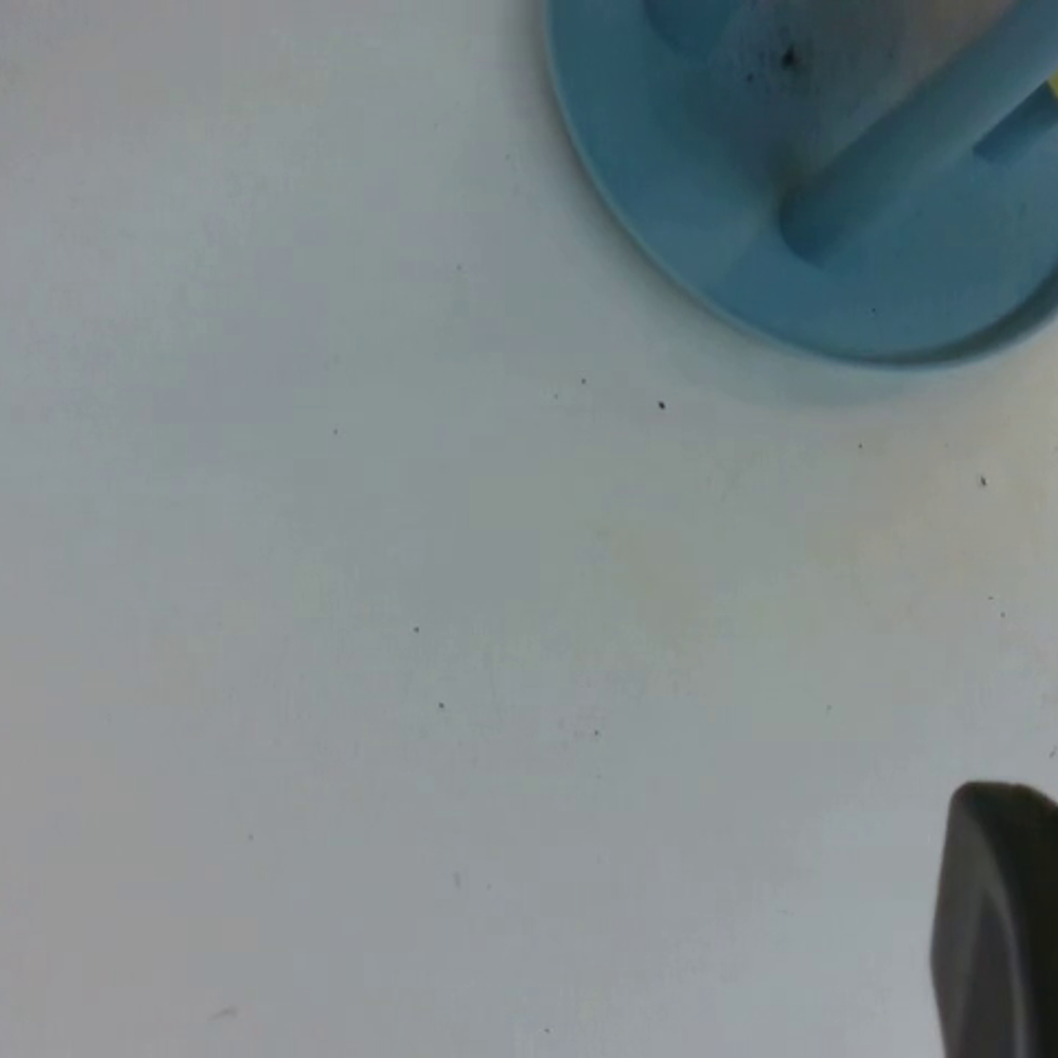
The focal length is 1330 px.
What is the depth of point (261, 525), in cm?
33.5
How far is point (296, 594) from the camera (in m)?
0.334
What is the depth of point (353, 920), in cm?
32.3
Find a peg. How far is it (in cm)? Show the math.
Position in the image: (937, 133)
Edges: (926, 83), (976, 141)
Apparent span = √((976 - 926)² + (141 - 83)²) = 77 px
Real span ≈ 1.9 cm
Distance = focal length · real span / apparent span = 1330 · 1.9 / 77 = 32.8 cm
